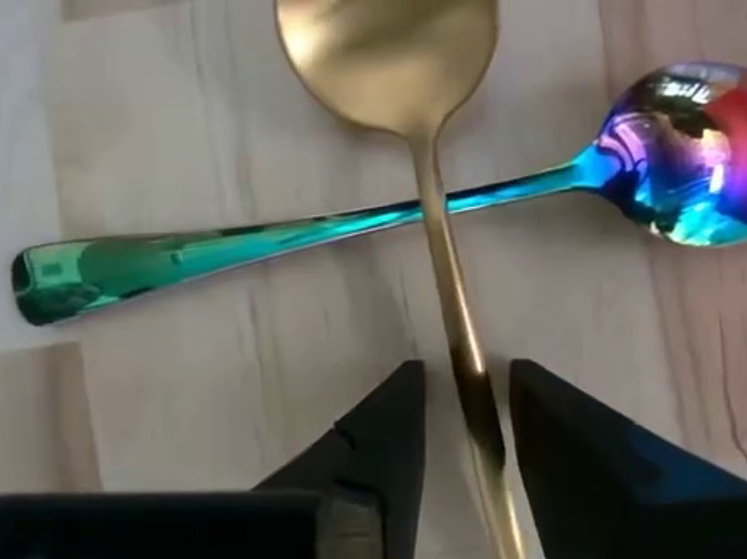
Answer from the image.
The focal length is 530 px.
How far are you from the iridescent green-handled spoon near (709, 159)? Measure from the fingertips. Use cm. 5.9
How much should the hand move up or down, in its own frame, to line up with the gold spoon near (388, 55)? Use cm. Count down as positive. -6.2
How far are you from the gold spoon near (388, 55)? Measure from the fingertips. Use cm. 6.5
